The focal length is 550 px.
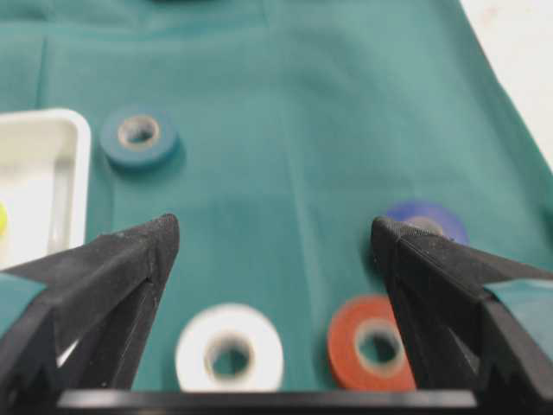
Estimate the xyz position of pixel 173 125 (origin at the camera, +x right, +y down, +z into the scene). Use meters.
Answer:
(-0.091, -0.075, 0.527)

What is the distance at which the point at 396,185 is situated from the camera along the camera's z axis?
20.19 inches

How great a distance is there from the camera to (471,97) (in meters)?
0.575

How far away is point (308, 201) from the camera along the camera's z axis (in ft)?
1.646

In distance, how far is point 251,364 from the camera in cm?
40.2

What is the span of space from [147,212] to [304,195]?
143 mm

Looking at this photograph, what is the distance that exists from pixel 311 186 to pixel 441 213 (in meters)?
0.118

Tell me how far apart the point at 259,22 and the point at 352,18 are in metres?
0.109

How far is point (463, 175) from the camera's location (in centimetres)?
51.9

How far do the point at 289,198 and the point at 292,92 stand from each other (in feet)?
0.436

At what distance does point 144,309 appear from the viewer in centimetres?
13.9

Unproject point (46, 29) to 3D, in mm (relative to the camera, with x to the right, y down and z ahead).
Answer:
(-253, -198, 623)

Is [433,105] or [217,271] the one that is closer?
[217,271]

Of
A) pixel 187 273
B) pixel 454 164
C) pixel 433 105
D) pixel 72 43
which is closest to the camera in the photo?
pixel 187 273

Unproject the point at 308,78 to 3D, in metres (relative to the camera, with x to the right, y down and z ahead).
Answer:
(0.043, -0.134, 0.588)

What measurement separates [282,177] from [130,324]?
0.390 metres

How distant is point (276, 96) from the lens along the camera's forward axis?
0.574m

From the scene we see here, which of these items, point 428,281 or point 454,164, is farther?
point 454,164

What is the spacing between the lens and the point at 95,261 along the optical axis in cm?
11.6

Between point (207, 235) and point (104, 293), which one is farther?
point (207, 235)

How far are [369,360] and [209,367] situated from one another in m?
0.121

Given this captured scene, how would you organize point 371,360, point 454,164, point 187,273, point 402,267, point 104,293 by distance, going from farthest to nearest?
point 454,164, point 187,273, point 371,360, point 402,267, point 104,293

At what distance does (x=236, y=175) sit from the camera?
1.699 feet
